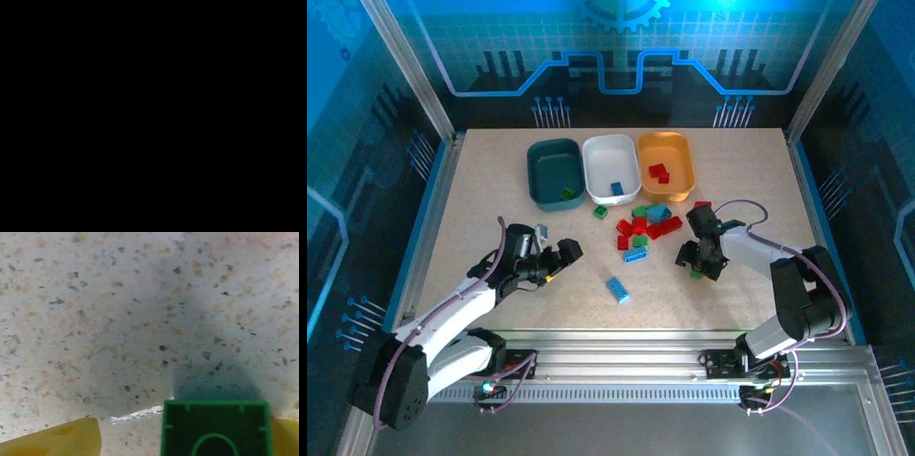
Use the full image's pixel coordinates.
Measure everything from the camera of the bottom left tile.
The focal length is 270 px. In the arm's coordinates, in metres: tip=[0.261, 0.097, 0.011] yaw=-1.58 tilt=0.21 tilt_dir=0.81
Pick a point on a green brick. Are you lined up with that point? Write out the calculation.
Green brick: at (216, 445)
Where the gripper would land: (184, 430)
Gap right in the picture ≈ 0.012 m
Gap up in the picture ≈ 0.002 m
Picture right, in the arm's axes = (cos(yaw), sin(yaw)) = (cos(-1.58), sin(-1.58)) = (-0.009, -1.000)
Picture up, in the arm's axes = (-sin(yaw), cos(yaw)) = (1.000, -0.009)
Move = gap right * picture right + gap up * picture up = 0.012 * (-0.009, -1.000) + 0.002 * (1.000, -0.009) = (0.002, -0.012) m
Target = tip + move = (0.261, 0.097) + (0.002, -0.012) = (0.263, 0.085) m
Distance to move = sqrt(0.002^2 + (-0.012)^2) = 0.012 m
Lined up (within 0.02 m)? 0.012 < 0.02, so yes
